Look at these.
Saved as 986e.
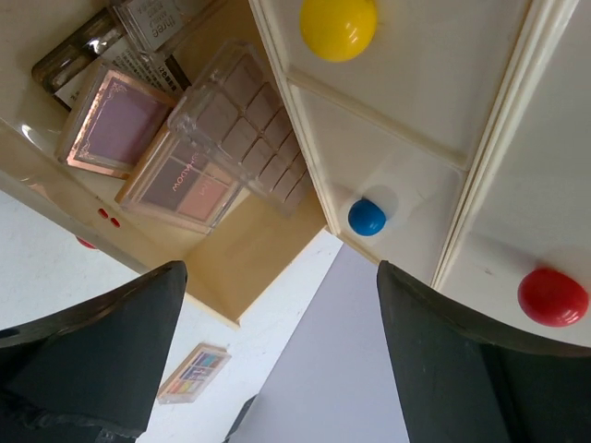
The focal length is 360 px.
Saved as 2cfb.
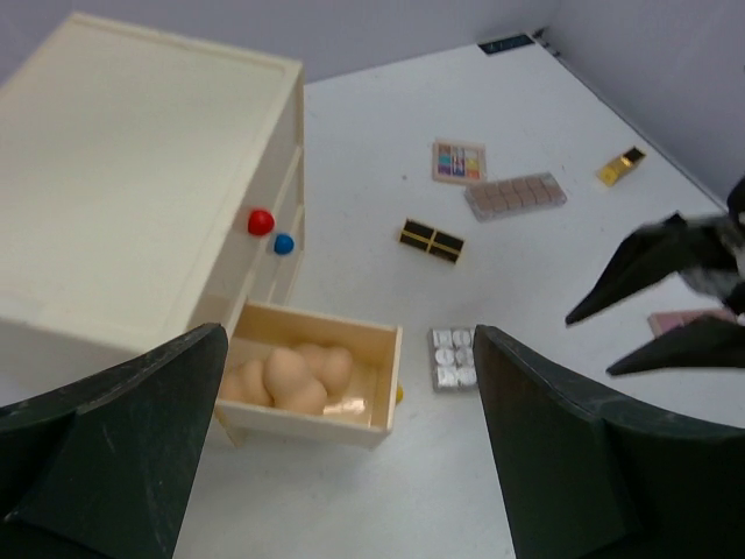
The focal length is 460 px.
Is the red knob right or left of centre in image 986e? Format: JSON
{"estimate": "right"}

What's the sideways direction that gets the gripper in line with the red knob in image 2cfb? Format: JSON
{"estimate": "left"}

